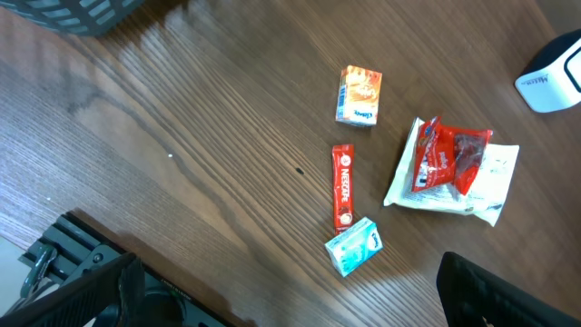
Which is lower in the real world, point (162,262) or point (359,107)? point (162,262)
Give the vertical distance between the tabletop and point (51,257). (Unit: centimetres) 1.9
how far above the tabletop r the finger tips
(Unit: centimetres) 29.5
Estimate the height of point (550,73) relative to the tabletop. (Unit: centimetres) 5.3
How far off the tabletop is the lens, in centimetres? 38.5
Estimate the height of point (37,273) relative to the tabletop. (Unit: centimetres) 2.2
